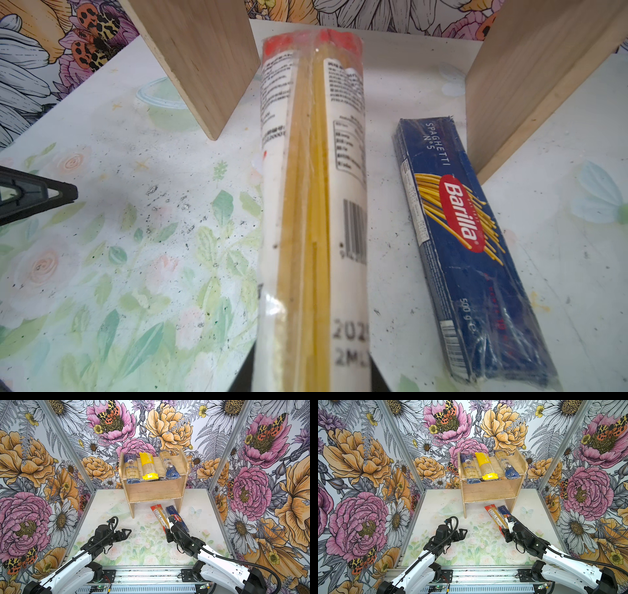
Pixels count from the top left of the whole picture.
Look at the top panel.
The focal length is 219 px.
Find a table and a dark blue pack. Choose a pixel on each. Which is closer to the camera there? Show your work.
Table: pixel (101, 190), depth ≈ 34.4 cm
Dark blue pack: pixel (468, 244), depth ≈ 20.2 cm
Comparison: 20.2 < 34.4
Closer to the camera: dark blue pack
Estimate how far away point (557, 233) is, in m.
0.239
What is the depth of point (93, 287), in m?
0.275
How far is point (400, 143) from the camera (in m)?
0.284
